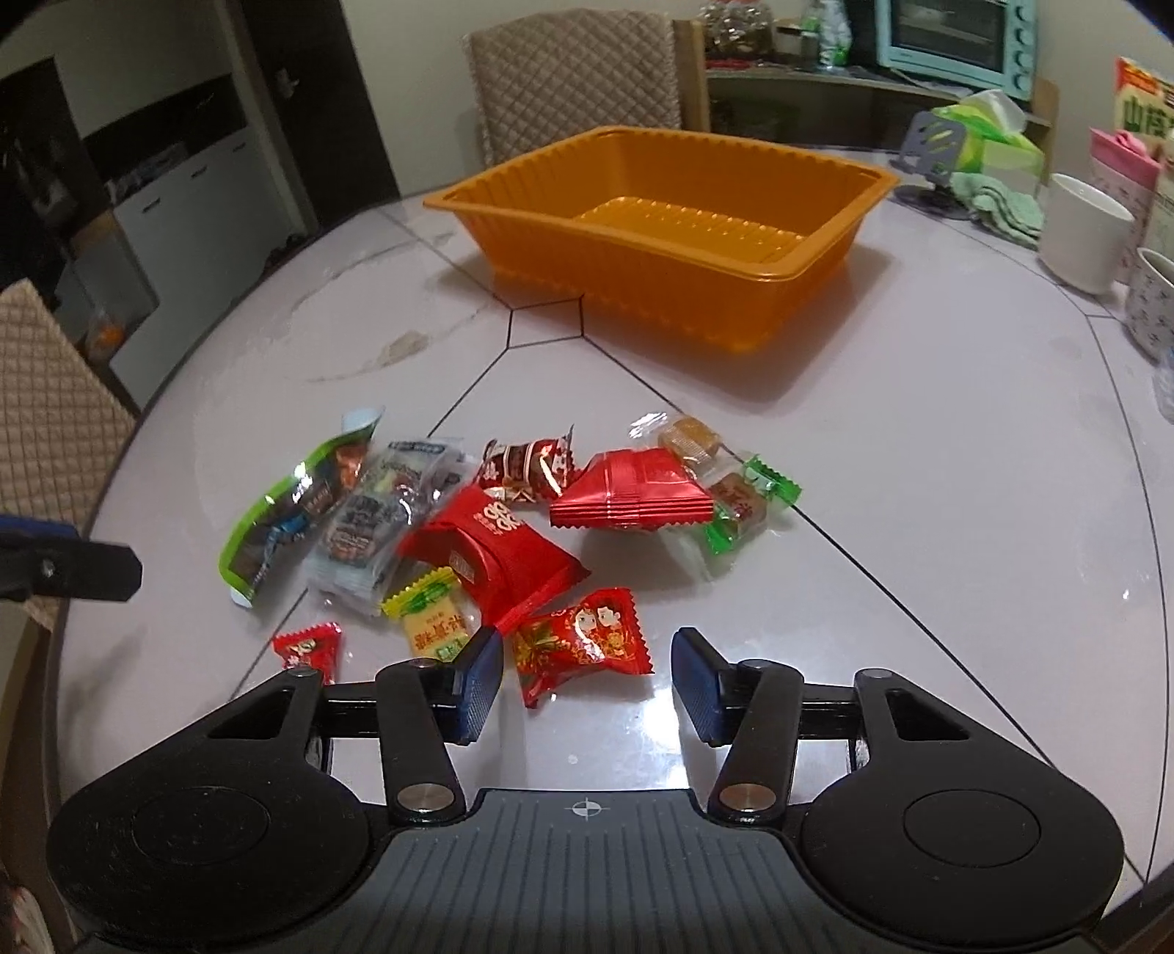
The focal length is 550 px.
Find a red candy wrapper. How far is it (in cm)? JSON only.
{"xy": [511, 571], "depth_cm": 18.8}
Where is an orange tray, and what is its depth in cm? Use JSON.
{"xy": [706, 236], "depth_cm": 37.0}
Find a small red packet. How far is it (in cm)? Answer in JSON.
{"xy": [307, 647], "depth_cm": 18.6}
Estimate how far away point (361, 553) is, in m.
0.20
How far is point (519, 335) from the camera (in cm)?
31.8
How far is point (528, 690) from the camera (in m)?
0.17
